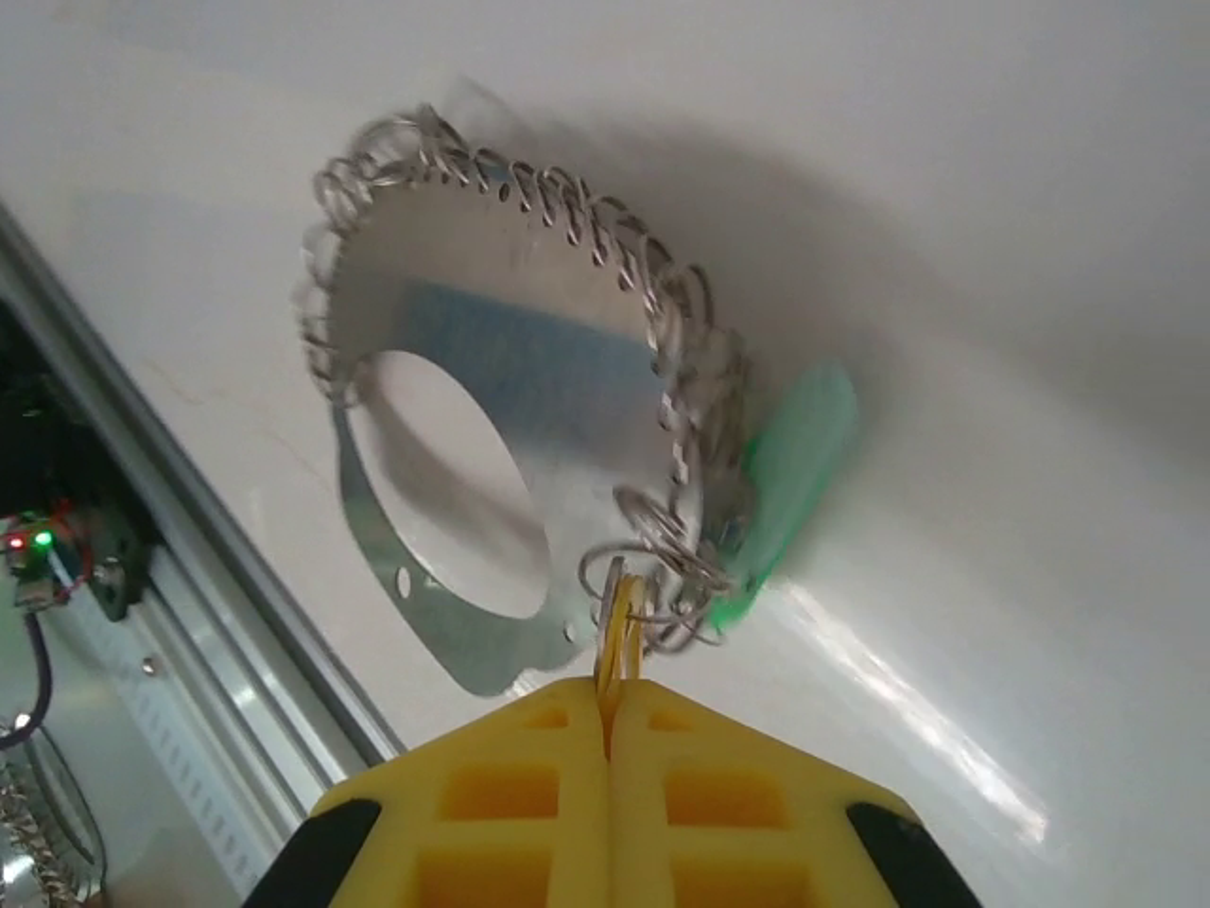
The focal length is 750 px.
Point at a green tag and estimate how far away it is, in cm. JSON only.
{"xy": [791, 462], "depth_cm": 15.3}
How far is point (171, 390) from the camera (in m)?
0.319
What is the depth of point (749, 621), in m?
0.176
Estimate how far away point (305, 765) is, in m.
0.304
